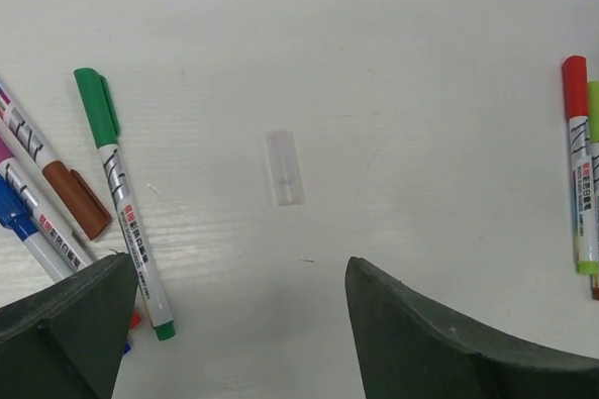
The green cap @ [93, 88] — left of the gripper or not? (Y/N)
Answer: Y
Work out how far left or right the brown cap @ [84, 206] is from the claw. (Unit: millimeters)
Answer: It's 76 mm left.
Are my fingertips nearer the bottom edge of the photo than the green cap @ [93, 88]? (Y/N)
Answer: Y.
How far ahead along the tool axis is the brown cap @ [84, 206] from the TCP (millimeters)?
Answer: The brown cap @ [84, 206]: 54 mm.
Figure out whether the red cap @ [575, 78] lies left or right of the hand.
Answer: Right.
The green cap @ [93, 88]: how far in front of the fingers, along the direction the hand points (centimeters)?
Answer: About 10.5 cm along the axis.
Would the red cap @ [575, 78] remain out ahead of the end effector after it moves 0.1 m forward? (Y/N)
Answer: Y
